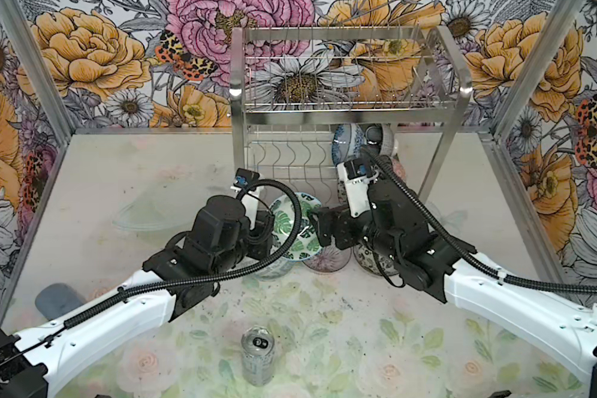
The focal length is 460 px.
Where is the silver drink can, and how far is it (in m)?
(258, 342), 0.728 m
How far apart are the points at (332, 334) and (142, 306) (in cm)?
47.4
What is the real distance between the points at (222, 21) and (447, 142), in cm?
54.9
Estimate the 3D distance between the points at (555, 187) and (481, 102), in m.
0.292
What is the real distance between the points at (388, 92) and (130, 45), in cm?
64.7
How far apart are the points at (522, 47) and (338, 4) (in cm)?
46.9
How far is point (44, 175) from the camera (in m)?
1.158
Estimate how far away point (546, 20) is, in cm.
103.0
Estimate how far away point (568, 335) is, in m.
0.463
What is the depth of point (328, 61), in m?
1.106
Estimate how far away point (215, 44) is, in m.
1.060
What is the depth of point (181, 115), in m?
1.229
